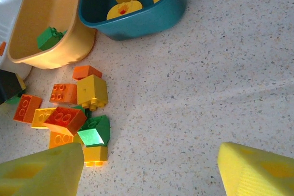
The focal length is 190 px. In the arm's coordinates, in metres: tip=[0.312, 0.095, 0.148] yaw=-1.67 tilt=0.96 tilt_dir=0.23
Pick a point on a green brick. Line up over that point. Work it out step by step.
Green brick: at (51, 37)
Going straight down, the gripper lands at: (202, 159)
Offset right in the picture ≈ -0.244 m
Offset up in the picture ≈ 0.214 m
Picture right, in the arm's axes = (cos(yaw), sin(yaw)) = (cos(-1.67), sin(-1.67)) = (-0.099, -0.995)
Picture up, in the arm's axes = (-sin(yaw), cos(yaw)) = (0.995, -0.099)
Move = offset right × picture right + offset up × picture up = -0.244 × (-0.099, -0.995) + 0.214 × (0.995, -0.099) = (0.237, 0.222) m
New position = tip + move = (0.312, 0.095) + (0.237, 0.222) = (0.549, 0.317) m
Length of the move = √(0.237² + 0.222²) = 0.325 m
Lined up to begin with (within 0.02 m)? 0.325 ≥ 0.02, so no
